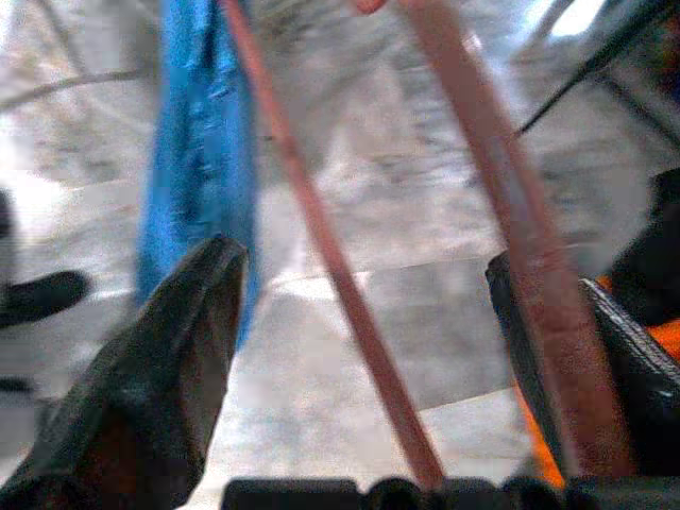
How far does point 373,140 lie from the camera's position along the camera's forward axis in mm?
1056

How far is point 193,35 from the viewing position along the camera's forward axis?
316mm

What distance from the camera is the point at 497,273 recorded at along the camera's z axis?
98 millimetres

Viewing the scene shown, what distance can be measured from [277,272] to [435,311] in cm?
33.9

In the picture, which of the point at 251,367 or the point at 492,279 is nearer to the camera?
the point at 492,279

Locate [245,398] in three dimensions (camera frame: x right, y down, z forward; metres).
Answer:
(-0.162, 0.259, 0.759)

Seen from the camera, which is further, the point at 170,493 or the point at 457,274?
the point at 457,274

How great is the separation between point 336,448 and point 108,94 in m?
0.863

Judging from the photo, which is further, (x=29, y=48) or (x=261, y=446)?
(x=29, y=48)

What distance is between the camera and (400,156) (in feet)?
3.467

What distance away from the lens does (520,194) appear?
75 mm

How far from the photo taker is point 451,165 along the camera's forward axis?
1.091 metres

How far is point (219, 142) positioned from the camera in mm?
369

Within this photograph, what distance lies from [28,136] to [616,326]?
1.046 metres

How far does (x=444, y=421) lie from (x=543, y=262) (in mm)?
835

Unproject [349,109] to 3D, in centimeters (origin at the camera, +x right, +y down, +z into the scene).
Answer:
(2.7, -35.3, 107.3)

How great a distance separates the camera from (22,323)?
718 mm

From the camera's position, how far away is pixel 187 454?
6.8 cm

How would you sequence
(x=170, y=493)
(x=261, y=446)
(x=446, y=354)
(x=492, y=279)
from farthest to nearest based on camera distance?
(x=446, y=354) → (x=261, y=446) → (x=492, y=279) → (x=170, y=493)

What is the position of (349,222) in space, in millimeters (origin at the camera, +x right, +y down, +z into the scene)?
(23, -64, 943)

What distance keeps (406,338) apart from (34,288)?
0.671 meters

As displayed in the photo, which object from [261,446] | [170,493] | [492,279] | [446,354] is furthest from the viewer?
[446,354]

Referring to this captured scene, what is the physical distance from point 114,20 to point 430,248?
90.6 cm
